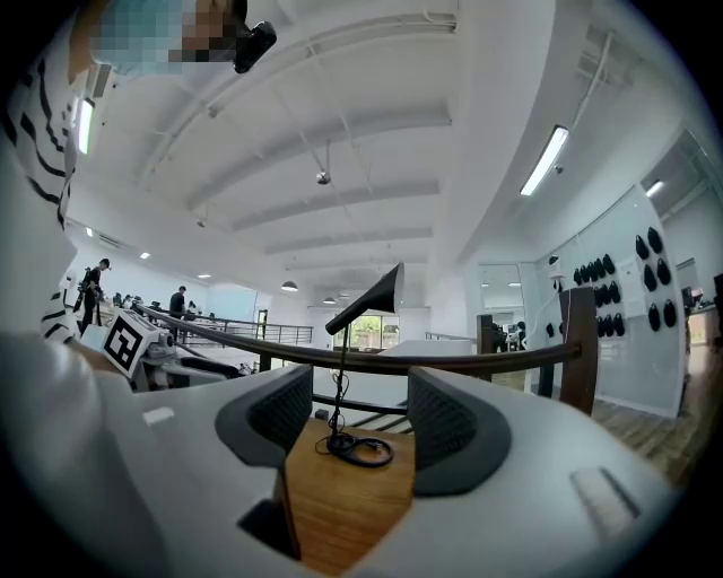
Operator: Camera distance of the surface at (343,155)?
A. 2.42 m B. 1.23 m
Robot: A. 2.42 m
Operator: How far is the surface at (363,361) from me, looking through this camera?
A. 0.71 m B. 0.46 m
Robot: A. 0.71 m
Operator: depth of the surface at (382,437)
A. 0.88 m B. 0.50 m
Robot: B. 0.50 m
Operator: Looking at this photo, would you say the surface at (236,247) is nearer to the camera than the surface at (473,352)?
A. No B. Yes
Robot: A. No
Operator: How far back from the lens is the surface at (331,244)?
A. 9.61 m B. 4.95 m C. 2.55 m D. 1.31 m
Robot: B. 4.95 m
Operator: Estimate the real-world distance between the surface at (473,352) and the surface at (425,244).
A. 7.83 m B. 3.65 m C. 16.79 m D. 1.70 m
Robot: B. 3.65 m
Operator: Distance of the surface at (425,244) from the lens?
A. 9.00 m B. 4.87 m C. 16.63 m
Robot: B. 4.87 m
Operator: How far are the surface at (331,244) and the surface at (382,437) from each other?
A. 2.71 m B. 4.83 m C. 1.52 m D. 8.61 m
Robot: B. 4.83 m
